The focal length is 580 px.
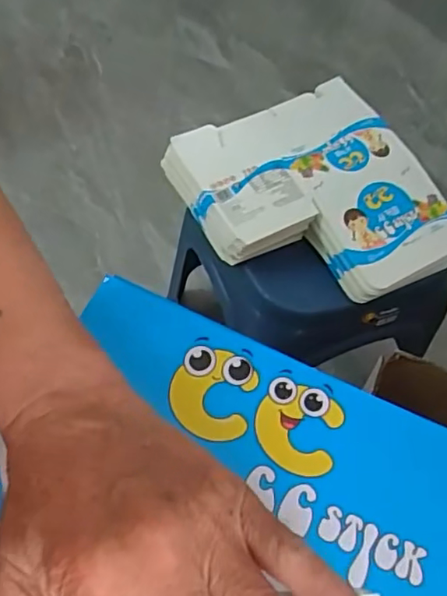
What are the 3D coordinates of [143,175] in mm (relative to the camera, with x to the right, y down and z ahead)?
(-169, -257, 1225)

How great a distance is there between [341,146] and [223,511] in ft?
1.810

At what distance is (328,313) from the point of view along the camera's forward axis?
2.139 ft

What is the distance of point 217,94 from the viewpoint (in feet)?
5.368

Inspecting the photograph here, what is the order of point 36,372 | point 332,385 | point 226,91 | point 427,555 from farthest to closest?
point 226,91 → point 332,385 → point 427,555 → point 36,372

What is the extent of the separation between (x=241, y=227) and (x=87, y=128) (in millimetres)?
947

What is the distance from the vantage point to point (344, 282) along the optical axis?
2.127 ft

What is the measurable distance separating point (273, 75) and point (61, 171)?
0.631 meters

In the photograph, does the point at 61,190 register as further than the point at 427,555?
Yes

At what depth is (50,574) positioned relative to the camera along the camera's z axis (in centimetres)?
18.1

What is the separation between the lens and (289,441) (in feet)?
1.037

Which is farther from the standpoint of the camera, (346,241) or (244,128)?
(244,128)

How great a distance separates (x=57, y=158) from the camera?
1.276m

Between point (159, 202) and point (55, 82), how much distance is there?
20.12 inches

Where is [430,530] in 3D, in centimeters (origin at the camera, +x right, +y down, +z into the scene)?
(10.5, 11.9, 29.7)

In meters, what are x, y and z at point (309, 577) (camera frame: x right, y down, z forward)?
(0.029, 0.094, 0.192)

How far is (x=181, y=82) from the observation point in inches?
64.43

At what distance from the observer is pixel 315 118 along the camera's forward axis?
2.320 feet

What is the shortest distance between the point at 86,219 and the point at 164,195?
0.182 metres

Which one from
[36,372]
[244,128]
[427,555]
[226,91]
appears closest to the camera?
[36,372]

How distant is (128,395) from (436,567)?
177mm

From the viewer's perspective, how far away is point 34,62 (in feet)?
4.852

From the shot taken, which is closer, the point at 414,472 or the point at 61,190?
the point at 414,472
